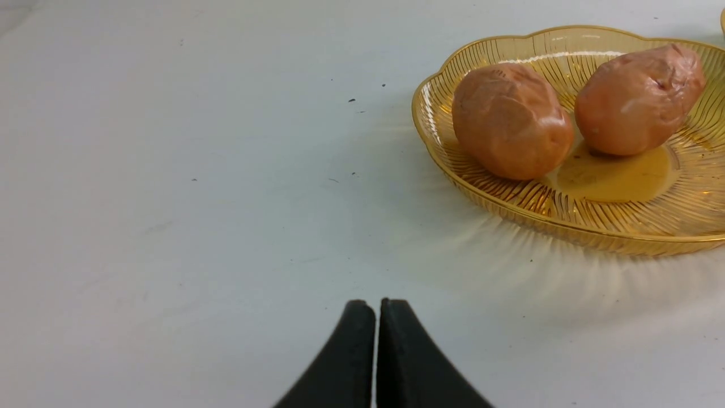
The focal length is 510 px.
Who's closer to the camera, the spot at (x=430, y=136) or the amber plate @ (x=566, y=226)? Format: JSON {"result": "amber plate @ (x=566, y=226)"}
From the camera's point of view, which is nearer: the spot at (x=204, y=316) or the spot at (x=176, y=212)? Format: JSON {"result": "spot at (x=204, y=316)"}
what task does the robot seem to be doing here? probably moving the wrinkled round items into or out of the dish
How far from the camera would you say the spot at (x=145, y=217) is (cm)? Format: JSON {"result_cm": 32.9}
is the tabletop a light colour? Yes, the tabletop is pale.
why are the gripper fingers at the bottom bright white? they're black, not white
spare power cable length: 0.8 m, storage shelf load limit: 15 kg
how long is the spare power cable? The spare power cable is 0.8 m long.
